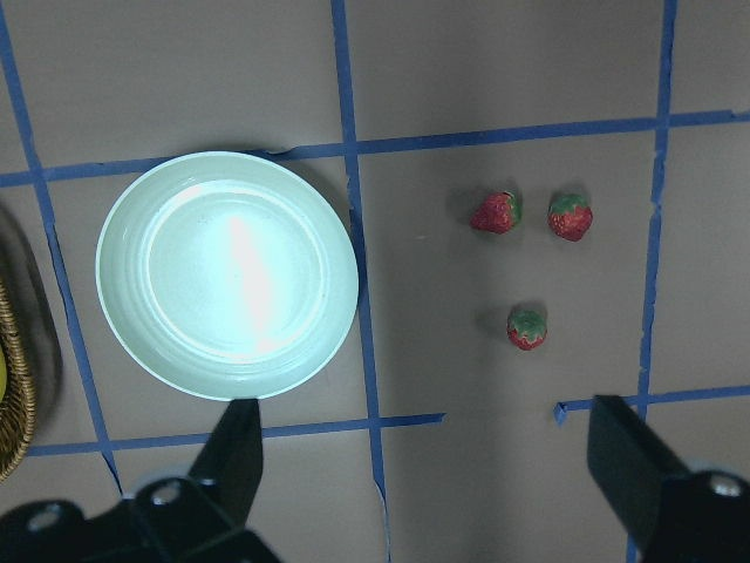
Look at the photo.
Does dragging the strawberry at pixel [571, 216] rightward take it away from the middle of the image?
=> Yes
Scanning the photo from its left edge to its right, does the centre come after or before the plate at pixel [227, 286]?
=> After
